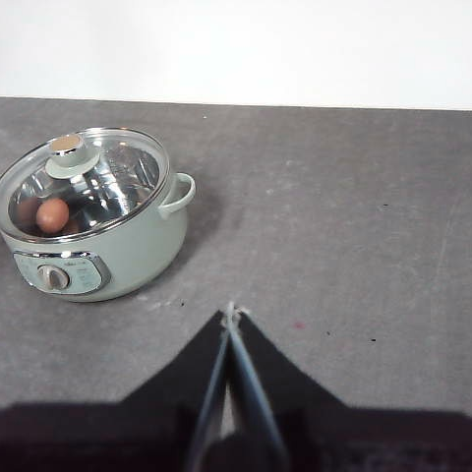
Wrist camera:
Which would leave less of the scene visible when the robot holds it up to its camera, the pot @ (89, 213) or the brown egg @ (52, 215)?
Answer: The pot.
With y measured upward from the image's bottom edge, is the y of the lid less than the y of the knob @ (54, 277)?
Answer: No.
